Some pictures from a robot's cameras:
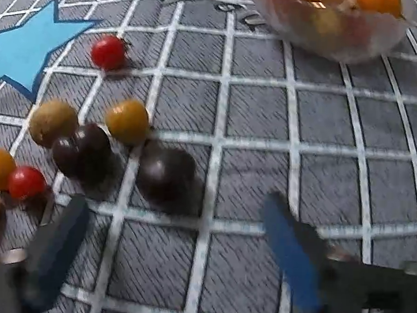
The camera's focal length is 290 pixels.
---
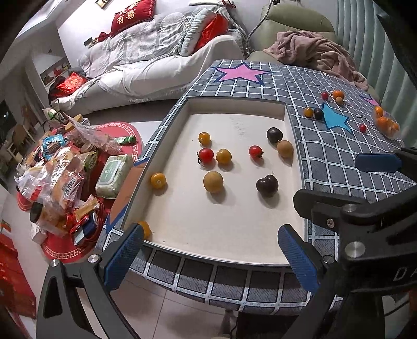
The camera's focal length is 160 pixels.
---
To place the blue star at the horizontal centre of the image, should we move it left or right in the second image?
left
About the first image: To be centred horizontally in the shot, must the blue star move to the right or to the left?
right
